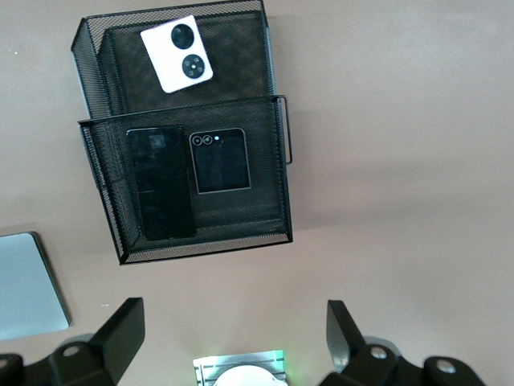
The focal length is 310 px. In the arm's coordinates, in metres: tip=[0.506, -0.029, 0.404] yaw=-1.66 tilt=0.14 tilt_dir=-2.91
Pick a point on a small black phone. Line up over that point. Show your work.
Small black phone: pixel (157, 148)
Spot straight below the gripper: (240, 184)
Gap right in the picture ≈ -0.105 m
Gap up in the picture ≈ 0.058 m
Picture right, in the arm's axes = (cos(yaw), sin(yaw)) = (cos(-1.66), sin(-1.66)) = (-0.089, -0.996)
Picture up, in the arm's axes = (-sin(yaw), cos(yaw)) = (0.996, -0.089)
Move = gap right × picture right + gap up × picture up = -0.105 × (-0.089, -0.996) + 0.058 × (0.996, -0.089) = (0.067, 0.099) m
New position = tip + move = (0.506, -0.029) + (0.067, 0.099) = (0.573, 0.070) m
Distance to move = √(0.067² + 0.099²) = 0.120 m
Lined up before the move (within 0.02 m)? 0.120 ≥ 0.02, so no
